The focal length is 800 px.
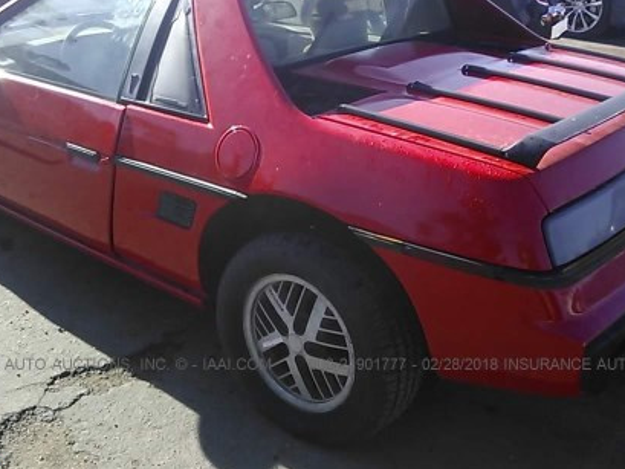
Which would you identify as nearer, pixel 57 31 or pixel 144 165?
pixel 144 165

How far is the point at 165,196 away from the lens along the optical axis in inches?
109

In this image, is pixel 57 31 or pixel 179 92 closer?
pixel 179 92

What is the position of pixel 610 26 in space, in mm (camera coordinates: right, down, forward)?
(3302, -2303, 8815)

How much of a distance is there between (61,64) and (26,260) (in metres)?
1.09

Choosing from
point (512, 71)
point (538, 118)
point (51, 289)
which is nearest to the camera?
point (538, 118)

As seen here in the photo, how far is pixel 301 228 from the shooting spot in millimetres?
2523

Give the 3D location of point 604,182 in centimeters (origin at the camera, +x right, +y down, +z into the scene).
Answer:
(84, -15, 232)

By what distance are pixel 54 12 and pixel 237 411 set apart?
1.86 metres

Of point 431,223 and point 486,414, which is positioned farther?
point 486,414

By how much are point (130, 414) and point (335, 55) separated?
4.96 ft

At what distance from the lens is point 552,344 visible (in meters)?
2.12

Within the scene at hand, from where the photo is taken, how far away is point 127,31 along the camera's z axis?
9.97 ft

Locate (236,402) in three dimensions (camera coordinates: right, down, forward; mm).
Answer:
(-272, 596, 2891)

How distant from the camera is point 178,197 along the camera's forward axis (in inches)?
108

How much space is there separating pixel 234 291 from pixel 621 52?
6.94 metres

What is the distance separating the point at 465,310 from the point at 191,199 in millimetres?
1013

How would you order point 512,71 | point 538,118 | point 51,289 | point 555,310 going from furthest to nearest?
point 51,289
point 512,71
point 538,118
point 555,310

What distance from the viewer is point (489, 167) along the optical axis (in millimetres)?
2154

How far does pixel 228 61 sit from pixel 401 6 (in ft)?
3.67

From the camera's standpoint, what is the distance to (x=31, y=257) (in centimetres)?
388

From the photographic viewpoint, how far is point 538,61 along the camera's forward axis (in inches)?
128

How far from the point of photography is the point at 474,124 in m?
2.44
